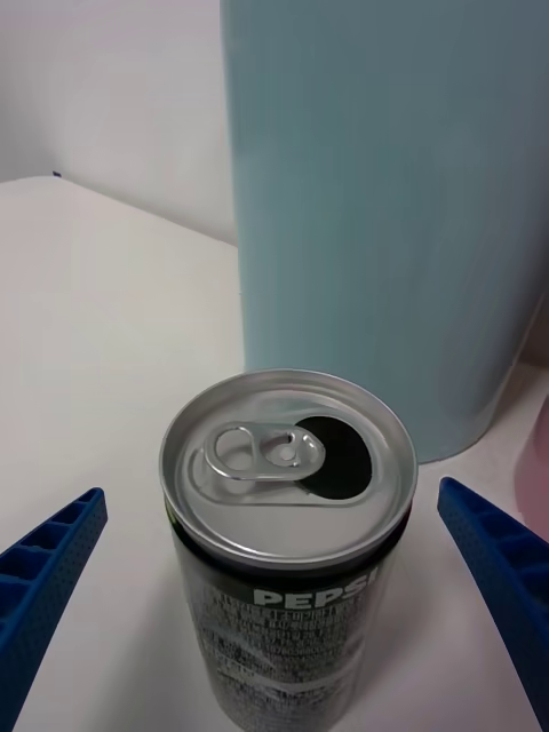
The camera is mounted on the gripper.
Q: closer to camera: the can at <286, 526> or the light blue bin at <389, 207>?
A: can
Q: Camera-to-pixel <376, 119> range in cm?
A: 13.2
Q: I want to know how far pixel <396, 287> is from the camera. [cm]
A: 16.3
Q: Give me the range from the camera to pixel <326, 73>. [cm]
A: 13.1
Q: How much is the distance from pixel <326, 73> to the can at <286, 526> in cm?
A: 12.6
Q: Depth estimate for pixel <269, 475>, please. [cm]
A: 9.1
Q: distance from camera to pixel <415, 316> in cm?
A: 17.0
